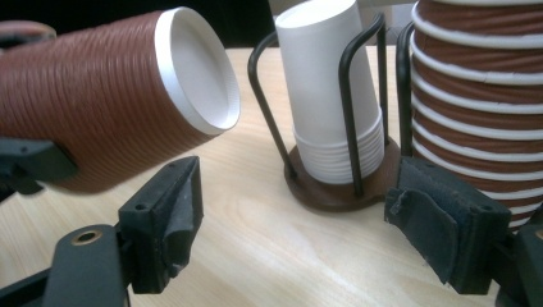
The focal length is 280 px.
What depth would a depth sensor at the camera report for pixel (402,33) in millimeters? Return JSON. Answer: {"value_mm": 151}
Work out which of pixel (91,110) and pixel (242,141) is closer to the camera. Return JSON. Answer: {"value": "pixel (91,110)"}
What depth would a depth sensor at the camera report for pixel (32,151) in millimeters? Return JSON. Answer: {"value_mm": 125}
